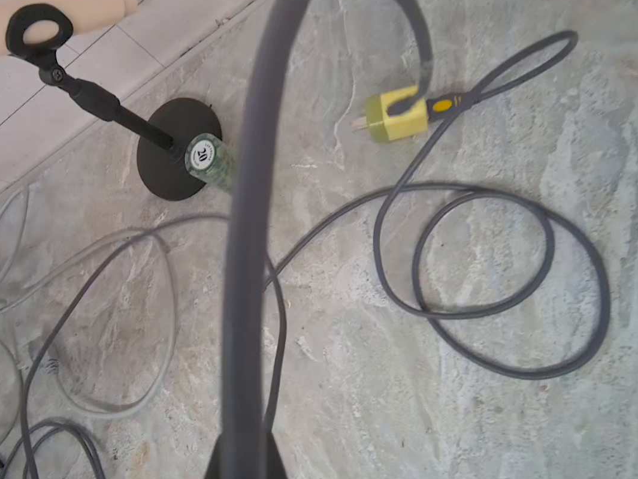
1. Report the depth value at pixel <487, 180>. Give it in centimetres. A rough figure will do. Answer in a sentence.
Pixel <487, 180> has a depth from the camera of 36 cm.
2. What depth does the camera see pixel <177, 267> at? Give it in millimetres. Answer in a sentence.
Relative to the camera, pixel <177, 267> sits at a depth of 436 mm.
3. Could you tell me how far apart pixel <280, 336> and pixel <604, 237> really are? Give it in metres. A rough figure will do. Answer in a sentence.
The 3D distance between pixel <280, 336> and pixel <604, 237> comes to 0.26 m.
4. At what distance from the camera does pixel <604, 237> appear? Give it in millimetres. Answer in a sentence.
Pixel <604, 237> has a depth from the camera of 330 mm.
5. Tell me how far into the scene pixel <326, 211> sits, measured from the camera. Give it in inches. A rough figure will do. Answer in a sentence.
Relative to the camera, pixel <326, 211> sits at a depth of 15 in.
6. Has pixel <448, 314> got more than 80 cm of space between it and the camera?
No
